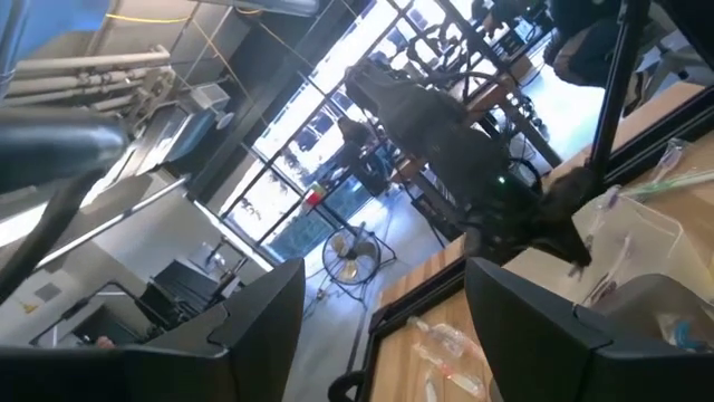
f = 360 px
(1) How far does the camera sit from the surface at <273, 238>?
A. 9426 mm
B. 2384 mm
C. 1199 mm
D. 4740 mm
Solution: D.
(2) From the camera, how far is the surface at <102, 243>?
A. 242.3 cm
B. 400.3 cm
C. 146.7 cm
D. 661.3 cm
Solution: B.
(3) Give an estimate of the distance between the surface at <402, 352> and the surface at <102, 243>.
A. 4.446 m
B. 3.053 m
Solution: A.
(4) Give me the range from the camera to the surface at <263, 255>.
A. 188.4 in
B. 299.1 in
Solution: A.
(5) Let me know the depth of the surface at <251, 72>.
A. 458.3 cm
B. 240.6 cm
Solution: A.
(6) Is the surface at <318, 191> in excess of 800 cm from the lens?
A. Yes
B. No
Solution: B.
